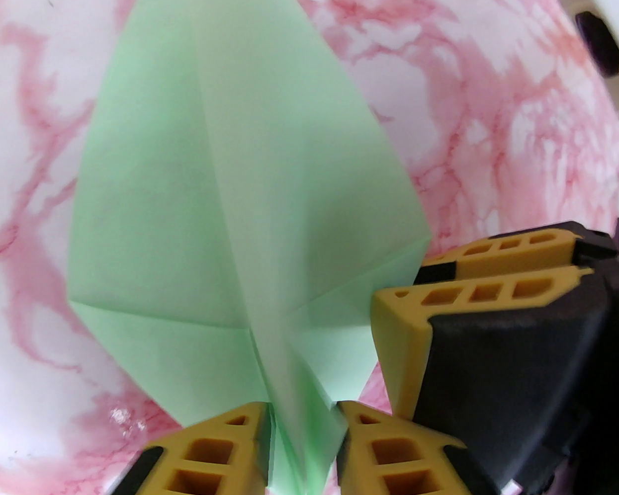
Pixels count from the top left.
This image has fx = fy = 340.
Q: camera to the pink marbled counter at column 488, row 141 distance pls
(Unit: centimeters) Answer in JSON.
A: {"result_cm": 13.0}
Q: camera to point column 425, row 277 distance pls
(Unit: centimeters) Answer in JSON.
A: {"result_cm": 10.6}
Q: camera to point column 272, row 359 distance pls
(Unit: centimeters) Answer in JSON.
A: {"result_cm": 10.1}
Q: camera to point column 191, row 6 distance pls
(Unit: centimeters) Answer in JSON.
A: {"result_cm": 7.8}
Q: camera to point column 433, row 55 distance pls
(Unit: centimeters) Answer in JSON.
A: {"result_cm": 11.4}
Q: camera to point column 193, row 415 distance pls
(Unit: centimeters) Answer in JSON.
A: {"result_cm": 9.2}
